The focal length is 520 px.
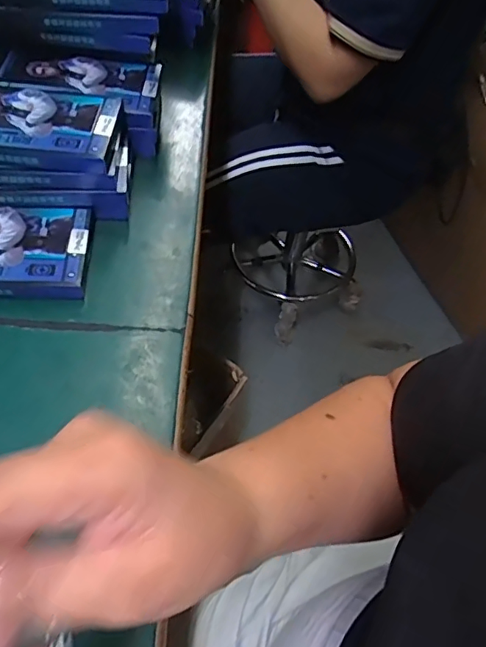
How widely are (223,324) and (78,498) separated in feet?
3.768

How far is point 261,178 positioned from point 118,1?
466 millimetres

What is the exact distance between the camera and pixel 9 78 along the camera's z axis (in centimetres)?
49.7

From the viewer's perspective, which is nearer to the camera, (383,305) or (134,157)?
(134,157)

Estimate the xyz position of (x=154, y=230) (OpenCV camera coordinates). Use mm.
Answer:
(-82, -86, 480)

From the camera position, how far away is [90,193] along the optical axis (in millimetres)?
451

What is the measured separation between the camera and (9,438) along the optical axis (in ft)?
1.136

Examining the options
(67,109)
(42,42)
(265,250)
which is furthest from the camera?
(265,250)

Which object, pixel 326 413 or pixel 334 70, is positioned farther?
pixel 334 70

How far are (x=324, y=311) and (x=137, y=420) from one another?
103.9 cm

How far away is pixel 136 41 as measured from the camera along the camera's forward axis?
1.710ft

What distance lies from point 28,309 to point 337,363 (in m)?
0.975

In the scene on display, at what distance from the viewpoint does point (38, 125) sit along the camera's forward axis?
1.433 ft

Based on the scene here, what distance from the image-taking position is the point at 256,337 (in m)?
1.308

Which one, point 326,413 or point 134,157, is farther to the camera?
point 134,157

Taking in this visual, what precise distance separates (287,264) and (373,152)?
0.407m

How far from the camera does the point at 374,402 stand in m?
0.311

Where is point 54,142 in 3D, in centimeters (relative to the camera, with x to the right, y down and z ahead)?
(-15.8, -15.2, 42.7)

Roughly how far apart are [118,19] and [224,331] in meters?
0.845

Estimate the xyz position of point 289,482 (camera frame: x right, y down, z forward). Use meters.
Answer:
(0.021, 0.073, 0.241)

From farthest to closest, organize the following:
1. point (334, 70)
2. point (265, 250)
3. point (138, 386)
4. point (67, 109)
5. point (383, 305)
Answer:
point (383, 305) → point (265, 250) → point (334, 70) → point (67, 109) → point (138, 386)

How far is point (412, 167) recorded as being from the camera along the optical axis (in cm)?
95.6

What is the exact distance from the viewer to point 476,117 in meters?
1.012
